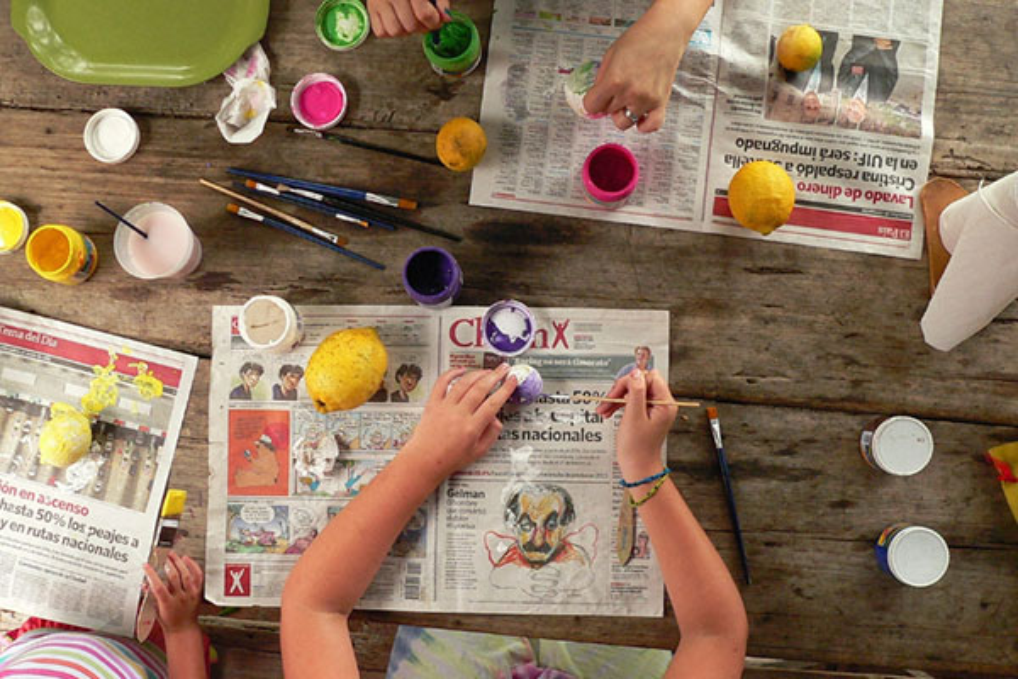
### Can you estimate how wide the newspaper at column 470, row 505 actually is?
Looks like 46.1 centimeters.

### What's the overall length of the crumpled paper at column 246, row 97?
About 11.9 centimeters.

### Estimate the paint jar at column 158, row 243's real width, not how big it looks in the image.
Maybe 8.6 centimeters.

### Planning a pinch grasp on the painted lemon at column 346, row 369: how wide is it?
Roughly 7.8 centimeters.

### How far does the painted lemon at column 346, row 369 sit from the paint jar at column 158, row 243?
Approximately 28.9 centimeters.

